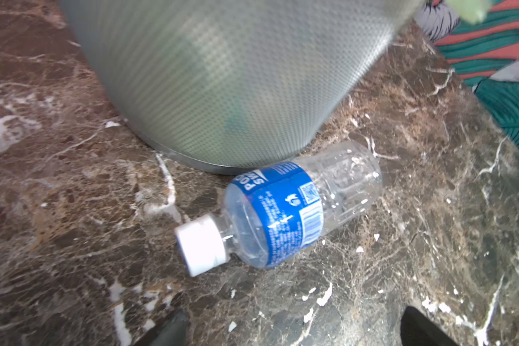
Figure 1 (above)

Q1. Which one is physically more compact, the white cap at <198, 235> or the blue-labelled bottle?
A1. The white cap.

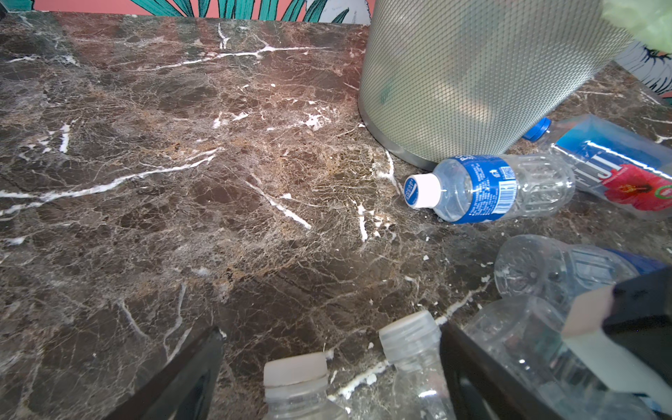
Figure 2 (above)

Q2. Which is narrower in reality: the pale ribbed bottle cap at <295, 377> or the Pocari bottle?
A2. The pale ribbed bottle cap.

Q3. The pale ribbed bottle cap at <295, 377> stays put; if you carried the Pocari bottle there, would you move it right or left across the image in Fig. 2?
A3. Left.

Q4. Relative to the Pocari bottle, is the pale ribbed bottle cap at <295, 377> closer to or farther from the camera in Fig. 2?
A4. Closer.

